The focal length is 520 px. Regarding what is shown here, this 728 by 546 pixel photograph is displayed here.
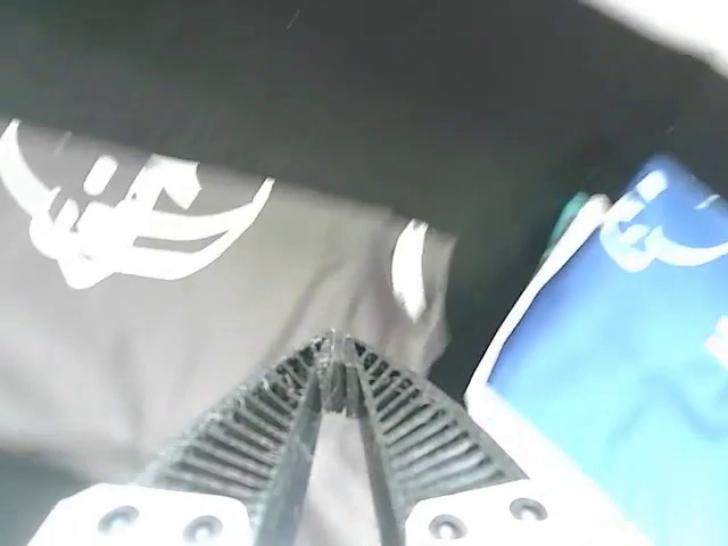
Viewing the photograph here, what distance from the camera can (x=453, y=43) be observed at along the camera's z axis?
336mm

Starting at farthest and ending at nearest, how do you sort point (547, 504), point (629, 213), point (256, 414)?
point (629, 213) > point (256, 414) > point (547, 504)

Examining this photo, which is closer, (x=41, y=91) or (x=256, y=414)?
(x=256, y=414)

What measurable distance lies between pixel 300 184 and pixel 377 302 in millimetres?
85

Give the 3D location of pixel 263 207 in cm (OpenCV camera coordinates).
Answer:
(-5.7, -3.4, 31.0)

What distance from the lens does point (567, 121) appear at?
337mm

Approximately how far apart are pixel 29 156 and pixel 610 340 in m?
0.34

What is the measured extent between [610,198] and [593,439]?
0.459 ft

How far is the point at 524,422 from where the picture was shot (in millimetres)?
252

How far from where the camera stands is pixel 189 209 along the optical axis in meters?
0.30

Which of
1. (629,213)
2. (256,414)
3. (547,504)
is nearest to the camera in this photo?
(547,504)

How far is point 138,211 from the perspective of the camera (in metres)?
0.30

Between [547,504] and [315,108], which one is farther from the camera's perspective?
[315,108]

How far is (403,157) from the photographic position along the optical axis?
1.062 ft

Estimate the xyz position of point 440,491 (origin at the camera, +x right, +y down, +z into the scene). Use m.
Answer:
(0.013, 0.037, 0.083)

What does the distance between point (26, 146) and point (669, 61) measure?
1.351ft

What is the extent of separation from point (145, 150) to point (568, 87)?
0.27 m

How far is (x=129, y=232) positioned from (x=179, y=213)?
3.0 cm

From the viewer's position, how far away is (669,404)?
10.17 inches

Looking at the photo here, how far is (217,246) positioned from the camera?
305 millimetres

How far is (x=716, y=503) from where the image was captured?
0.830ft

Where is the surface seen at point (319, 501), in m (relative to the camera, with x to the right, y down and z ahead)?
(-0.023, 0.133, 0.293)

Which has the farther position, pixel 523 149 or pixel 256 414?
pixel 523 149
